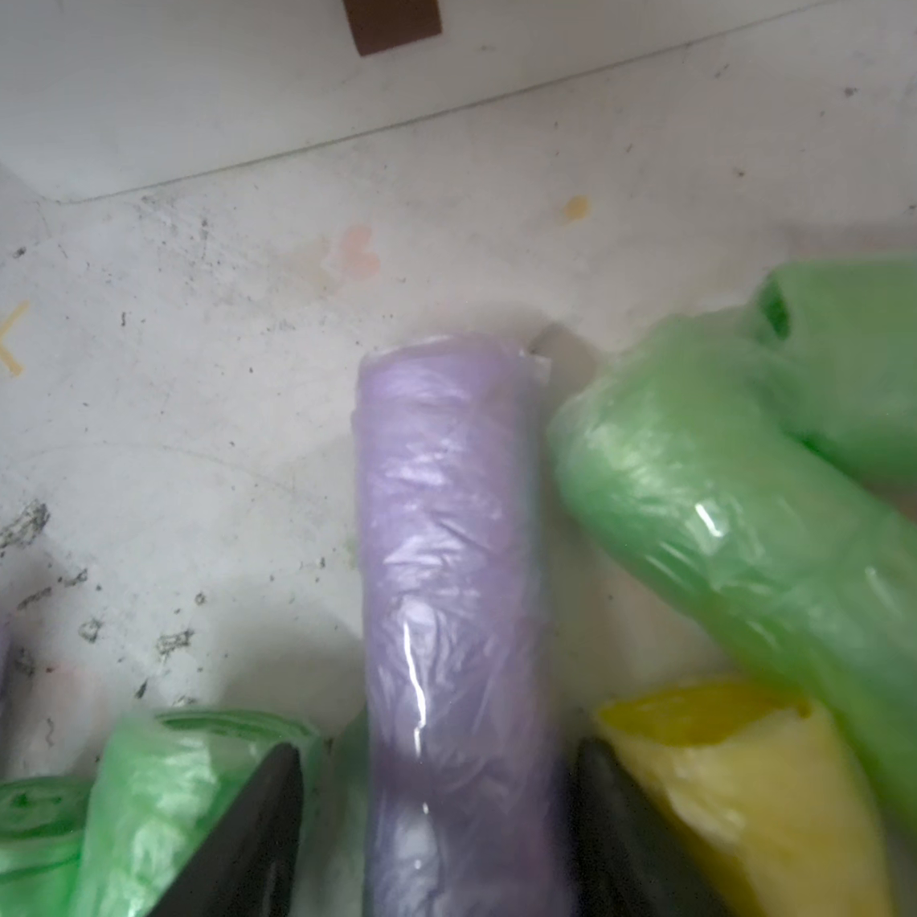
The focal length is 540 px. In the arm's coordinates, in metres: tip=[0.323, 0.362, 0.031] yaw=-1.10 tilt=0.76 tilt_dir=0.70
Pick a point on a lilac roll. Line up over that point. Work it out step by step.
Lilac roll: pixel (452, 537)
Spot straight below the gripper: (440, 764)
Error right in the image ≈ 0.005 m
Error up in the image ≈ 0.036 m
Image right, in the arm's axes = (cos(yaw), sin(yaw)) = (cos(-1.10), sin(-1.10)) = (0.454, -0.891)
Image up, in the arm's axes = (-sin(yaw), cos(yaw)) = (0.891, 0.454)
Move = error right * image right + error up * image up = 0.005 * (0.454, -0.891) + 0.036 * (0.891, 0.454) = (0.034, 0.012) m
Target = tip + move = (0.323, 0.362) + (0.034, 0.012) = (0.357, 0.374) m
Distance to move = sqrt(0.034^2 + 0.012^2) = 0.036 m
Lined up before the move (within 0.02 m)? 0.036 >= 0.02, so no
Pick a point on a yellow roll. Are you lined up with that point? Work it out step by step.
Yellow roll: pixel (741, 778)
Spot straight below the gripper: (440, 764)
Error right in the image ≈ 0.045 m
Error up in the image ≈ 0.004 m
Image right, in the arm's axes = (cos(yaw), sin(yaw)) = (cos(-1.10), sin(-1.10)) = (0.454, -0.891)
Image up, in the arm's axes = (-sin(yaw), cos(yaw)) = (0.891, 0.454)
Move = error right * image right + error up * image up = 0.045 * (0.454, -0.891) + 0.004 * (0.891, 0.454) = (0.024, -0.038) m
Target = tip + move = (0.323, 0.362) + (0.024, -0.038) = (0.347, 0.324) m
Distance to move = sqrt(0.024^2 + (-0.038)^2) = 0.045 m
Lined up (within 0.02 m)? 0.045 >= 0.02, so no
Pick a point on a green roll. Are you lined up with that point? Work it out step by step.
Green roll: pixel (170, 786)
Spot straight below the gripper: (440, 764)
Error right in the image ≈ -0.042 m
Error up in the image ≈ -0.002 m
Image right, in the arm's axes = (cos(yaw), sin(yaw)) = (cos(-1.10), sin(-1.10)) = (0.454, -0.891)
Image up, in the arm's axes = (-sin(yaw), cos(yaw)) = (0.891, 0.454)
Move = error right * image right + error up * image up = -0.042 * (0.454, -0.891) + (-0.002) * (0.891, 0.454) = (-0.021, 0.037) m
Target = tip + move = (0.323, 0.362) + (-0.021, 0.037) = (0.302, 0.399) m
Distance to move = sqrt((-0.021)^2 + 0.037^2) = 0.043 m
Lined up (within 0.02 m)? 0.043 >= 0.02, so no
